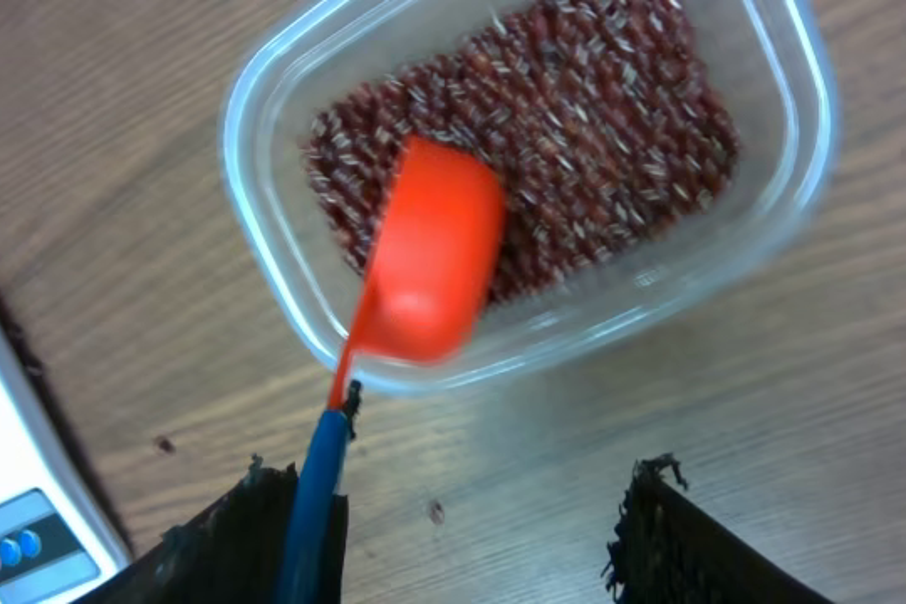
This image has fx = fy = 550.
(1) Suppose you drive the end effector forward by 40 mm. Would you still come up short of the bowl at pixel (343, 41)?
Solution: yep
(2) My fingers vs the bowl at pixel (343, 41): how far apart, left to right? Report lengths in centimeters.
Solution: 4 cm to the left
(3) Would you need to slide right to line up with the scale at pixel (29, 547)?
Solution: nope
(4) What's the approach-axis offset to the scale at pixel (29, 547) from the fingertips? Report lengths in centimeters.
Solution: 12 cm
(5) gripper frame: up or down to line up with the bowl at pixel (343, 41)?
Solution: up
